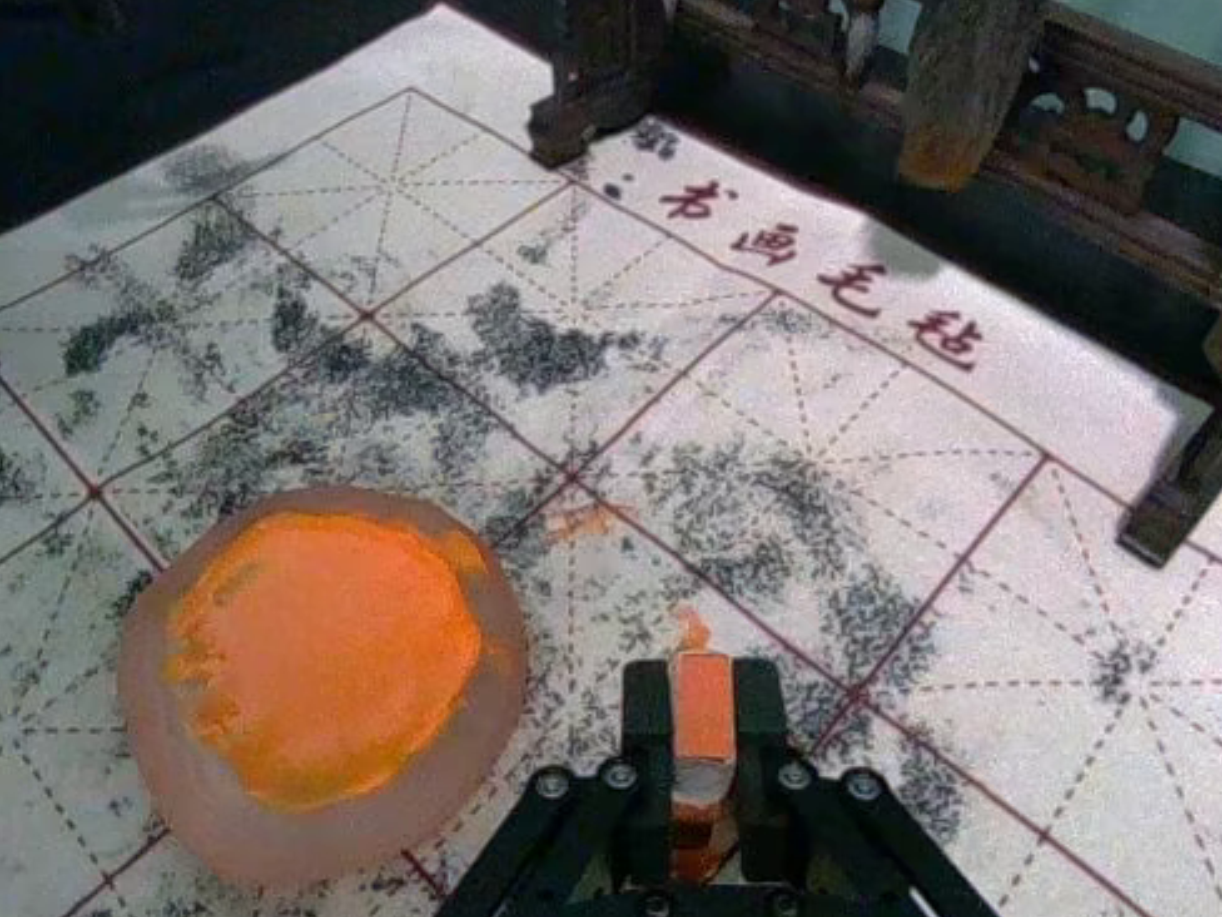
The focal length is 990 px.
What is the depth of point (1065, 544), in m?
0.27
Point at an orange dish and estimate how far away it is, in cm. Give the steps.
Location: (321, 667)
Edges: (143, 771), (508, 589)
Apparent size = √((508 - 143)² + (771 - 589)²) = 408 px
Physical size ≈ 9.1 cm
Distance = focal length × physical size / apparent size = 990 × 9.1 / 408 = 22.1 cm
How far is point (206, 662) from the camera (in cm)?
23.7
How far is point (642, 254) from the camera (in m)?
0.35
